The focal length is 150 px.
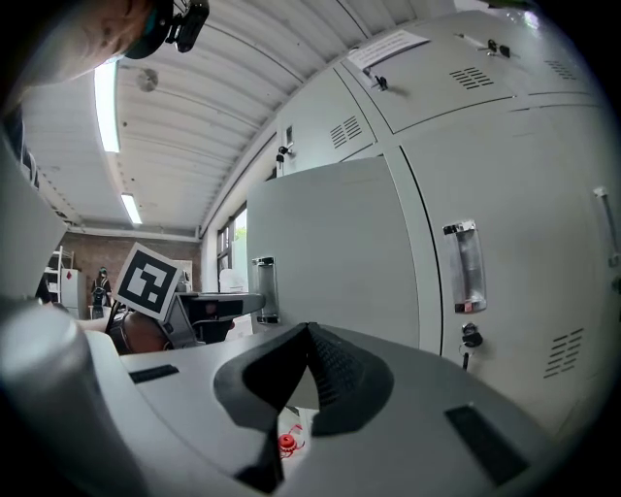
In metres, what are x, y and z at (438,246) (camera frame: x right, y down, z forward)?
(0.161, -0.004, 0.151)

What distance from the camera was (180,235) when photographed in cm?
309.6

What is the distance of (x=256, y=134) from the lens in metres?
1.396

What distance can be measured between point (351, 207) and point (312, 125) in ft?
1.002

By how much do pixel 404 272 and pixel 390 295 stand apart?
35 mm

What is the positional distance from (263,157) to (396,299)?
6.170 feet

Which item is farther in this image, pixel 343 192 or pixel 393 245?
pixel 343 192

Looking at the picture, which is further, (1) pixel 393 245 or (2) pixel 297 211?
(2) pixel 297 211

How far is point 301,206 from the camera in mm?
224

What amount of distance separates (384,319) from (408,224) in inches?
5.21

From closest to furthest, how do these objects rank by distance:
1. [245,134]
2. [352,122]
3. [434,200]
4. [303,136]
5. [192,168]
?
[434,200] → [352,122] → [303,136] → [245,134] → [192,168]

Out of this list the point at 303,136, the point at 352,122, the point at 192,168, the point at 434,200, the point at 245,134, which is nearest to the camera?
the point at 434,200

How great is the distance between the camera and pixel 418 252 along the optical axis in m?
0.167

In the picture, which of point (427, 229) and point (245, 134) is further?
point (245, 134)

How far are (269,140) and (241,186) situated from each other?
2.738ft

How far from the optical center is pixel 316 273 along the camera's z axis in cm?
20.3

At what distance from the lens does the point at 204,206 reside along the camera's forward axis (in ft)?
8.525

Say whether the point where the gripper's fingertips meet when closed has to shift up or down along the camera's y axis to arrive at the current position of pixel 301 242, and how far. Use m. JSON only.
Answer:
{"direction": "up", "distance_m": 0.064}

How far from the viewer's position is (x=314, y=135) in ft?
1.049

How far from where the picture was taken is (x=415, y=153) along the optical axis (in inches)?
6.65

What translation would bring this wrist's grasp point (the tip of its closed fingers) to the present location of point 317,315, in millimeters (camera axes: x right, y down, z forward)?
(17, 38, 84)

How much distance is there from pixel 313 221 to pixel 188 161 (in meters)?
2.448

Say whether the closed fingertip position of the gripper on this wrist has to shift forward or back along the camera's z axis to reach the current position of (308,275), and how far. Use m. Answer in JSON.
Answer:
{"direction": "forward", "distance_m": 0.099}

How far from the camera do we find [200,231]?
3379mm

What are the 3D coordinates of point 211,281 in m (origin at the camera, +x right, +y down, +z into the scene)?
(-2.243, 0.731, 2.884)

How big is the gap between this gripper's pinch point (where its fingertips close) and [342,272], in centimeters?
10.3

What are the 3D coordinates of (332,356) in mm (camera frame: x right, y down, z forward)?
(13, 65, 76)
